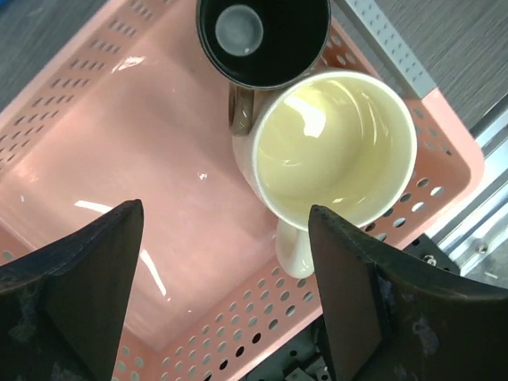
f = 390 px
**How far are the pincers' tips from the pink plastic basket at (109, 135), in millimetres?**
approximately 163 mm

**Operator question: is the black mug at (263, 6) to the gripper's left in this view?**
no

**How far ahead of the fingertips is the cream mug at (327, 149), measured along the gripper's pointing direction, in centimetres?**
approximately 12 cm

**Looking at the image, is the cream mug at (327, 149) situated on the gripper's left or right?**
right

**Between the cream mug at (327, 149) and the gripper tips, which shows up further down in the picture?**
the gripper tips

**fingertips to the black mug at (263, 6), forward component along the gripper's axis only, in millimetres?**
approximately 149 mm

